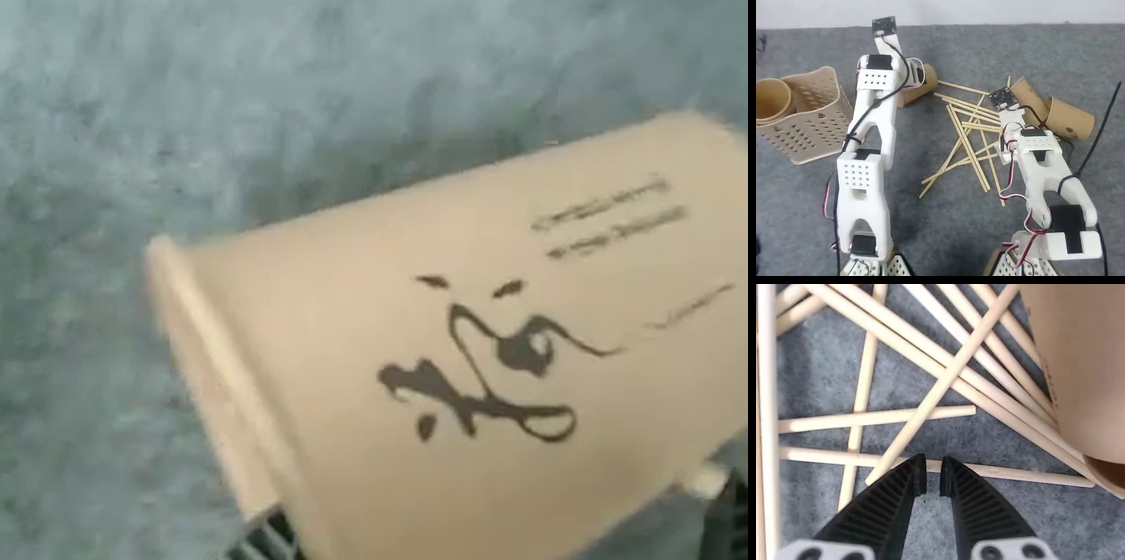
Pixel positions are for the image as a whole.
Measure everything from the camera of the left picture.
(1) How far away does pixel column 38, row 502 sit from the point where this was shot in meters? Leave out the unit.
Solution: 0.170
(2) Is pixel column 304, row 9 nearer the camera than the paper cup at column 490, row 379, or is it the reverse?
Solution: paper cup at column 490, row 379
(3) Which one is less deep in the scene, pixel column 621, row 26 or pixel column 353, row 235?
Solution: pixel column 353, row 235
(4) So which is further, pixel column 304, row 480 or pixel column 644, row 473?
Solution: pixel column 644, row 473
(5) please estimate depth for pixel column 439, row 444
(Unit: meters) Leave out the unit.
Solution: 0.112
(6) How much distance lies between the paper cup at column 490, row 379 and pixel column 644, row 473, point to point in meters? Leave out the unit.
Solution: 0.029
